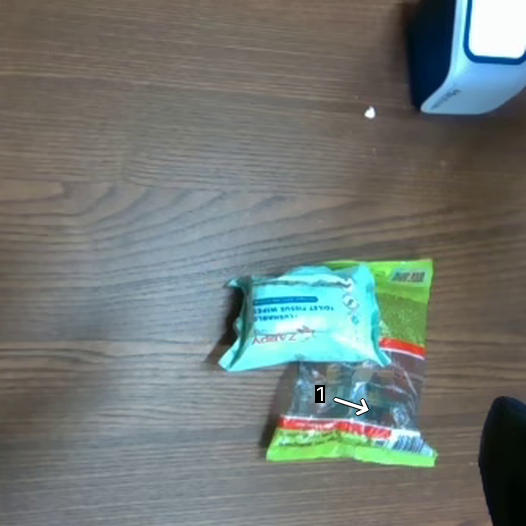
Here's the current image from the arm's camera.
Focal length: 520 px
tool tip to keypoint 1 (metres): 0.353
